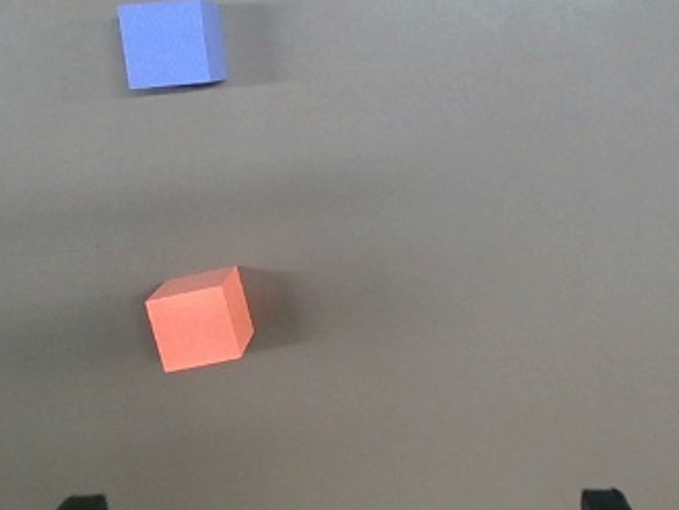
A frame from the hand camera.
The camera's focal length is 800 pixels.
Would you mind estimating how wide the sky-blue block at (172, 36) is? I'd say 71 mm.
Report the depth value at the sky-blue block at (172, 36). 570 mm, roughly.
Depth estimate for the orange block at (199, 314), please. About 615 mm from the camera.
